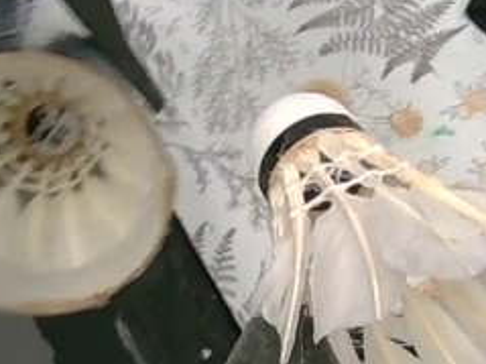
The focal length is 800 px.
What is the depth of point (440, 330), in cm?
17.5
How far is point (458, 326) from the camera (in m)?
0.173
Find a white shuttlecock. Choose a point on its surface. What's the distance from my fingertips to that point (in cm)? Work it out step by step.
Where the fingertips would meet: at (286, 331), depth ≈ 14.9 cm
White shuttlecock: at (23, 173), depth ≈ 20.6 cm
Ahead = object depth - fingertip depth = 20.6 - 14.9 = 5.7 cm
Right of the fingertips ≈ -6.8 cm
Down from the fingertips ≈ -3.3 cm
Total distance = sqrt(ahead^2 + right^2 + down^2) = sqrt(5.7^2 + (-6.8)^2 + (-3.3)^2) = 9.5 cm
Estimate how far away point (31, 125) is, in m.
0.207
